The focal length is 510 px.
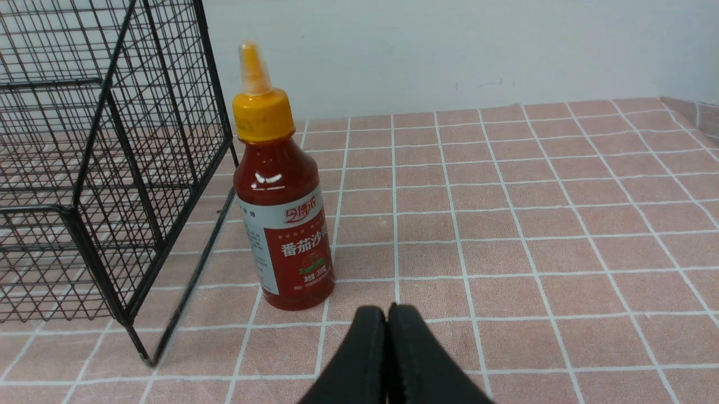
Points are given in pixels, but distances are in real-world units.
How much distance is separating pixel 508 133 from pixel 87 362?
0.451 meters

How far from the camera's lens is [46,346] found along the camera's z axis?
0.350m

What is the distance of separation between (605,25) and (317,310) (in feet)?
1.527

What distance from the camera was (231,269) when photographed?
408mm

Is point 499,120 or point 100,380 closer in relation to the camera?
point 100,380

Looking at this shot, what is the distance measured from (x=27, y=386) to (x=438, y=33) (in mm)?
508

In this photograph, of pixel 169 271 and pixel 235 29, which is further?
pixel 235 29

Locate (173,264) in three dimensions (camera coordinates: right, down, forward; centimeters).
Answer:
(-15.3, 4.6, 41.9)

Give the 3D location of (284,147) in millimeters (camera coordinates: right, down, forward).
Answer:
(-45, -36, 302)

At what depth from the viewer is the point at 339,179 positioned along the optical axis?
0.509 m

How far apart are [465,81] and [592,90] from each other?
0.507ft

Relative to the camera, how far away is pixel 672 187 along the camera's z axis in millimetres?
461

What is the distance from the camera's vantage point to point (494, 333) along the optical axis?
33.4cm

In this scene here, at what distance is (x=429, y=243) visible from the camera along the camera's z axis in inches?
16.40

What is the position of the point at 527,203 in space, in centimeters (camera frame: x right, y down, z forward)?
(14.8, -0.3, 45.3)

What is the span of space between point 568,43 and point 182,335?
51.3cm

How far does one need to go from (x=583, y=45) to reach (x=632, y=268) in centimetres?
32.0

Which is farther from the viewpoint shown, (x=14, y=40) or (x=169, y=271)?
(x=14, y=40)

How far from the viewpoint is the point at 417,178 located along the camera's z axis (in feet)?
1.649

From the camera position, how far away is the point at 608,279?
369 mm

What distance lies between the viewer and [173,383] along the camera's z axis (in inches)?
12.60
